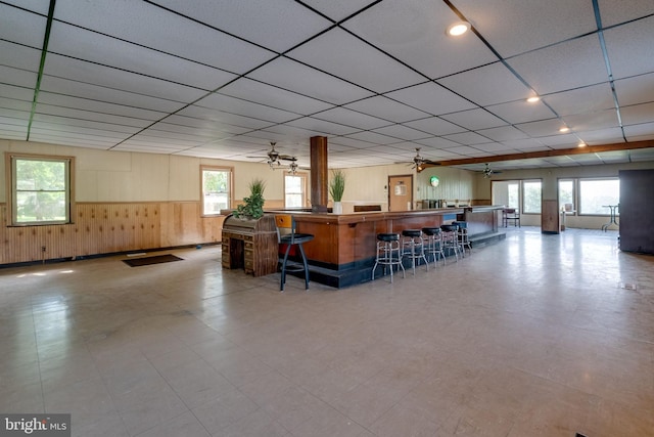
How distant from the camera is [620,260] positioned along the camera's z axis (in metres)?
6.72

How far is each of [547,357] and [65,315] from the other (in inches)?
200

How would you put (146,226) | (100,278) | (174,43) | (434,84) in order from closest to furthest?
(174,43), (434,84), (100,278), (146,226)

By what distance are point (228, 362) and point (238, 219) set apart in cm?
372

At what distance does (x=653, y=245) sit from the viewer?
745 cm

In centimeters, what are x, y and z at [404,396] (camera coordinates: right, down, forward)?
(52, 121, 211)

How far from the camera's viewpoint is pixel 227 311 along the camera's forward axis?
3777 millimetres

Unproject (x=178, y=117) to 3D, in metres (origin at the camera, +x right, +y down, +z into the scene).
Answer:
(-2.31, -1.57, 4.83)

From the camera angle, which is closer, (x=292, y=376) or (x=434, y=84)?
(x=292, y=376)

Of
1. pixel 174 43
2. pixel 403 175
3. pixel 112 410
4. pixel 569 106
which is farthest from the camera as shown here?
pixel 403 175

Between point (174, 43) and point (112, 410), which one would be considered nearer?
point (112, 410)

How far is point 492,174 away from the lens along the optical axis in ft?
49.1

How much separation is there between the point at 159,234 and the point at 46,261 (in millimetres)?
2392

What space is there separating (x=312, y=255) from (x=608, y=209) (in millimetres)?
13688

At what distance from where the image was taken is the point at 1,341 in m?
3.02

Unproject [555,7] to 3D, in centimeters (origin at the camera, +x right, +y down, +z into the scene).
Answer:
(154, -142, 209)

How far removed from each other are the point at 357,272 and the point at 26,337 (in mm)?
4017

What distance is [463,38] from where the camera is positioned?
2.51 m

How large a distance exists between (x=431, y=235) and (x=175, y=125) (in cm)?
547

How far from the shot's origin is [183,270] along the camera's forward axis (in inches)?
239

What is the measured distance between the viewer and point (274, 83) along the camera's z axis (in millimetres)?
3475

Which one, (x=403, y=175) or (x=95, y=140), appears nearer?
(x=95, y=140)

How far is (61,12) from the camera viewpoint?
2.11 meters
